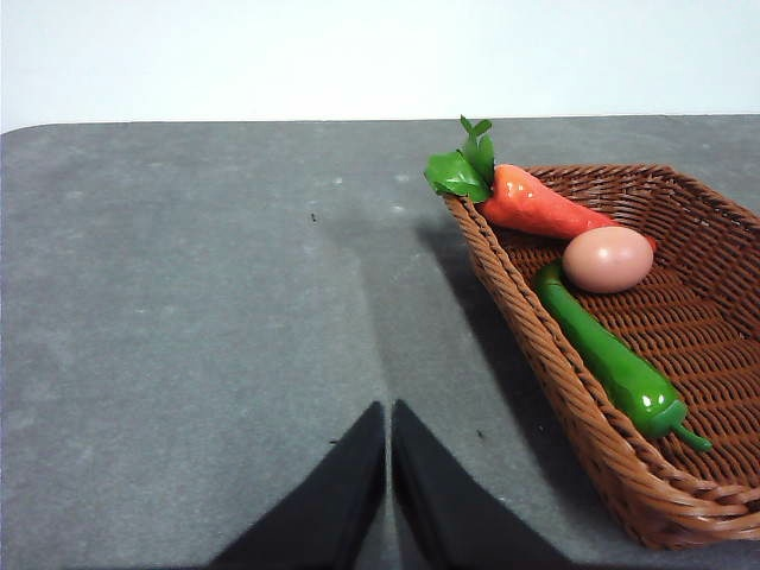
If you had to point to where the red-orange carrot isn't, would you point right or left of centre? left
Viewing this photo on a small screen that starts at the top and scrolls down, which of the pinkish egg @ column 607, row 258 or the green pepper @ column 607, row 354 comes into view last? the green pepper
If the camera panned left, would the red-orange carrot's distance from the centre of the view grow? yes
